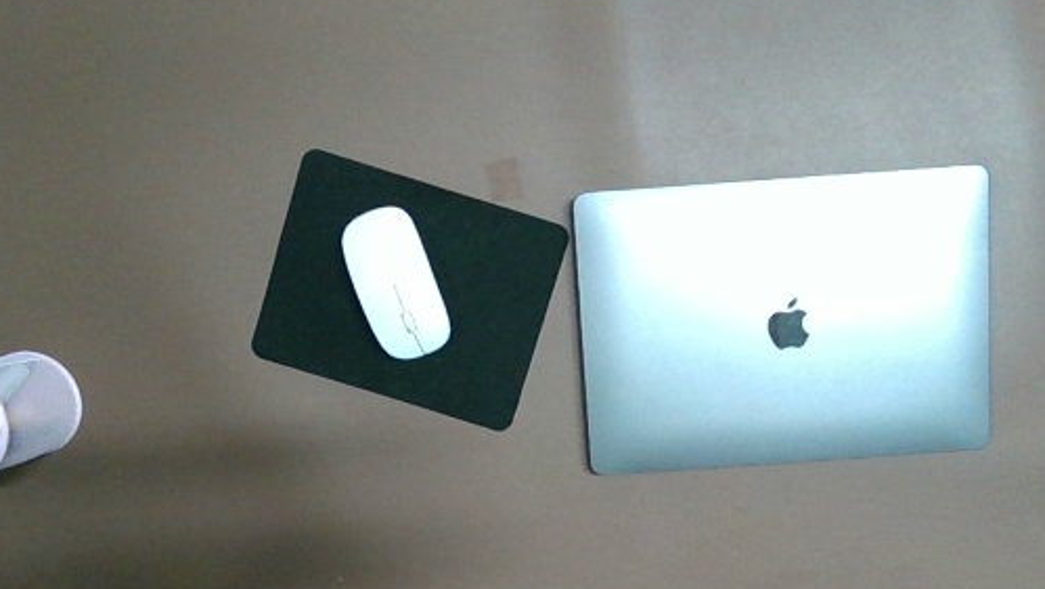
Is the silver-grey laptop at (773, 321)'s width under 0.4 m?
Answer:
yes
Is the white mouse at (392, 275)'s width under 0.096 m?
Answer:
yes
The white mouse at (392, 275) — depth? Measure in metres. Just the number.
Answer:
0.588
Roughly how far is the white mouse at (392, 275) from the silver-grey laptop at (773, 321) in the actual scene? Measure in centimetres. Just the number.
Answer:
28.3
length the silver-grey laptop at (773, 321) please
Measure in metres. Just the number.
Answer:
0.301
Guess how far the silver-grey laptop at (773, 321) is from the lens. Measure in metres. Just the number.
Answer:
0.603
